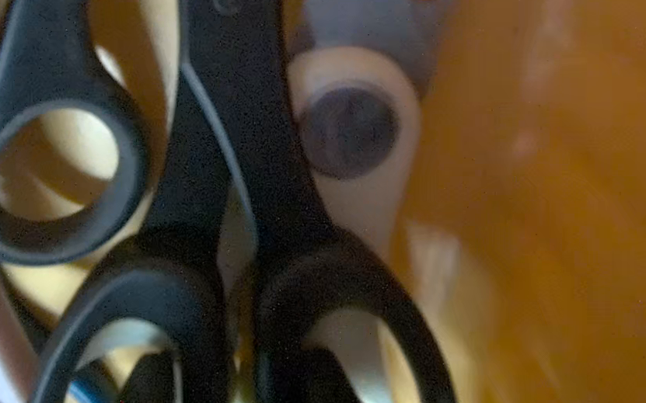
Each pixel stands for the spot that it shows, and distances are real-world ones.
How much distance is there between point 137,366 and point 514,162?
0.223 feet

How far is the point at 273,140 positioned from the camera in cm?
7.6

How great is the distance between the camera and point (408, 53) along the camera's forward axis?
0.263 feet

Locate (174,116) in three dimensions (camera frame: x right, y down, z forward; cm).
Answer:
(-2.2, -1.2, 7.4)

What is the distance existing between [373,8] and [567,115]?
0.032m

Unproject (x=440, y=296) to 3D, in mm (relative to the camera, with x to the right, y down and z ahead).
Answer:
(21, 15, 108)

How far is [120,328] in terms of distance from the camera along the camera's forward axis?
8.3 cm

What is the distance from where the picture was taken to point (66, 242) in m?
0.087

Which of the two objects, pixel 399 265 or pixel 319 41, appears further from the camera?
pixel 399 265

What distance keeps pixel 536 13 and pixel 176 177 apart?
5.9cm

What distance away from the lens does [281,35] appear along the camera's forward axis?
0.071 meters

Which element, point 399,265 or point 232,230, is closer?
point 232,230

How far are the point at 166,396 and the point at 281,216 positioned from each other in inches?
1.27

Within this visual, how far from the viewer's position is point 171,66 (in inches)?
3.42

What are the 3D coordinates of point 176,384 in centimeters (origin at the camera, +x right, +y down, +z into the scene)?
(-2.3, 2.6, 8.5)

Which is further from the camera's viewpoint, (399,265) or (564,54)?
(399,265)

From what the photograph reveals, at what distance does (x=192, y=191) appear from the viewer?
0.080 m

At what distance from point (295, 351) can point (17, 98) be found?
55mm

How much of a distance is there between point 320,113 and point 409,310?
0.103 ft

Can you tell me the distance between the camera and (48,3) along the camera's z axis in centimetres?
6.3

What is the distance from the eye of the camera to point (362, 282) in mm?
84
